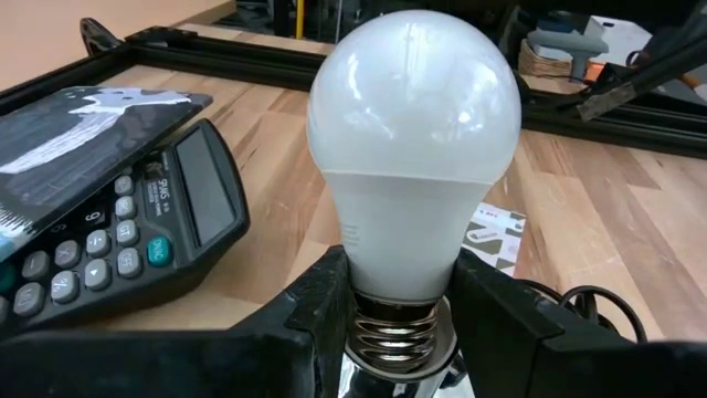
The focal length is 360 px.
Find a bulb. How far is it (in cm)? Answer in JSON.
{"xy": [413, 112], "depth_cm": 7.7}
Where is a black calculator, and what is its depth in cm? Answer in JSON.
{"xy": [128, 252], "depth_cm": 17.3}
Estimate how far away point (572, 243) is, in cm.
25.0
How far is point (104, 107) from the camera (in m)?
0.285
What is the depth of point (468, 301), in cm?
8.5
